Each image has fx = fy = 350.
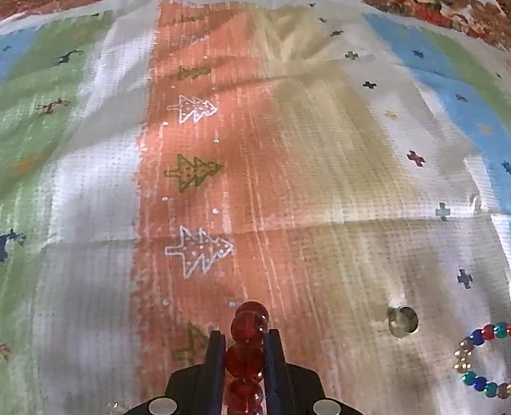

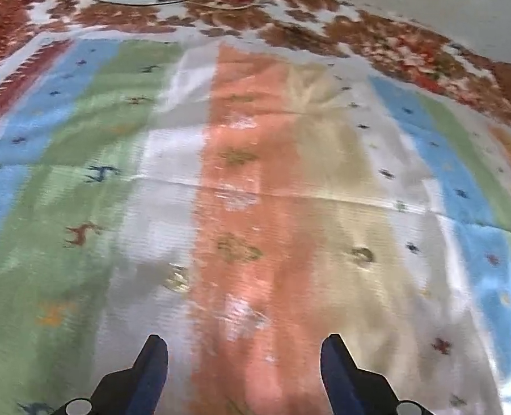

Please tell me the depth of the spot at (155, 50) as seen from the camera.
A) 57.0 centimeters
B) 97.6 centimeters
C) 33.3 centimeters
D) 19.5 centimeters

A)

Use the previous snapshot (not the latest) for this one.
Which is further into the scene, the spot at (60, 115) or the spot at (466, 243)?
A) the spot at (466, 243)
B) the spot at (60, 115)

B)

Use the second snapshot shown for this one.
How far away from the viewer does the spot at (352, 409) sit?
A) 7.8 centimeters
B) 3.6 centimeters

A)

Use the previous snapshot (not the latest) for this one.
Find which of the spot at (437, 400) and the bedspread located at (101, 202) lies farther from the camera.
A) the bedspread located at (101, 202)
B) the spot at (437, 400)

A)

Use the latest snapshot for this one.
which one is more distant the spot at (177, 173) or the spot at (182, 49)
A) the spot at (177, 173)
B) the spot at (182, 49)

B)

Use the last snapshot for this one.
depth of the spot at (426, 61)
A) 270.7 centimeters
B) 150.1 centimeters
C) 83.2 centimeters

C)

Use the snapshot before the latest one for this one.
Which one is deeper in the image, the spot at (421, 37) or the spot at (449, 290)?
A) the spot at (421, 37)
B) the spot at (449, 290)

A)

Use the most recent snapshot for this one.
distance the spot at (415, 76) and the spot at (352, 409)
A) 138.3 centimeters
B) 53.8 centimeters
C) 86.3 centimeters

C)

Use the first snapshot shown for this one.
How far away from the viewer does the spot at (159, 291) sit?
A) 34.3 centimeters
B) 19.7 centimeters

B)

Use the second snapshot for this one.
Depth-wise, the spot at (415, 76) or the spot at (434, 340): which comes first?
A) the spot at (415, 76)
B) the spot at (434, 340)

B)

